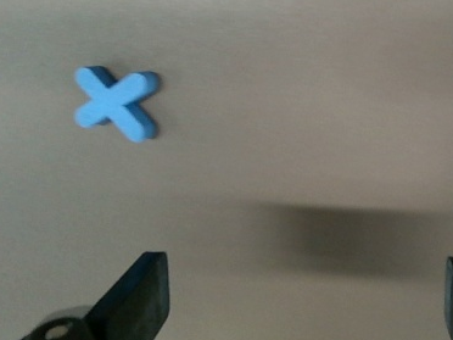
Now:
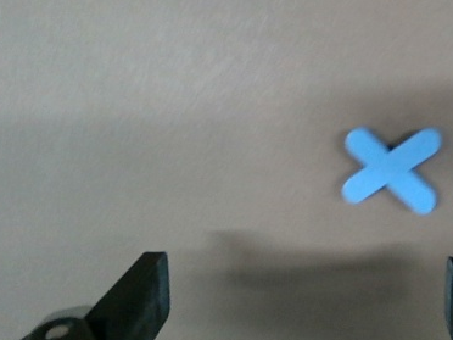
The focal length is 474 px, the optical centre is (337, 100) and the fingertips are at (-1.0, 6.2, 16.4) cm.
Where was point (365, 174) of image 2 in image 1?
[91, 106]
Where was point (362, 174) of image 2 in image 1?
[88, 106]
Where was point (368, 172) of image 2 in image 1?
[93, 104]
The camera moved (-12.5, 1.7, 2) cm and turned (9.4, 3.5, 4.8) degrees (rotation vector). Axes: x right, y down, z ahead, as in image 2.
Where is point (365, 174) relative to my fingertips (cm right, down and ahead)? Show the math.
Same point in image 1: (91, 106)
Lens distortion: small
With the camera's turn undone = (91, 106) rotated by (-9.4, -3.5, -4.8) degrees = (52, 209)
Parallax in x = 52 − 365 = -313 px
Pixels from centre = 52 − 337 = -285 px
Depth = (focal length × move right − pixels from centre × move ahead) / parallax = (474 × (-12.5) − (-285) × 2) / (-313) = (-5925 − (-570)) / (-313) = -5355 / (-313) = 17.1 cm
Right of the camera = (x − centre x) × depth / focal length = (365 − 337) × 17.1 / 474 = 1.0 cm
Down from the camera = (y − centre y) × depth / focal length = (174 − 100) × 17.1 / 474 = 2.7 cm
Offset = (right, down, depth) − fingertips = (1.0, 2.7, 17.1) − (-1.0, 6.2, 16.4) = (2.0, -3.5, 0.7) cm
Would the fingertips close on that exact spot? no
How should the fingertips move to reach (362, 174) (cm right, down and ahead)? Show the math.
Same point in image 1: (88, 106)
Lens distortion: small
With the camera's turn undone = (88, 106) rotated by (-9.4, -3.5, -4.8) degrees = (49, 210)
Parallax in x = 49 − 362 = -313 px
Pixels from centre = 49 − 337 = -288 px
Depth = (focal length × move right − pixels from centre × move ahead) / parallax = (474 × (-12.5) − (-288) × 2) / (-313) = (-5925 − (-576)) / (-313) = -5349 / (-313) = 17.1 cm
Right of the camera = (x − centre x) × depth / focal length = (362 − 337) × 17.1 / 474 = 0.9 cm
Down from the camera = (y − centre y) × depth / focal length = (174 − 100) × 17.1 / 474 = 2.7 cm
Offset = (right, down, depth) − fingertips = (0.9, 2.7, 17.1) − (-1.0, 6.2, 16.4) = (1.9, -3.5, 0.7) cm
Would the fingertips close on that exact spot? no
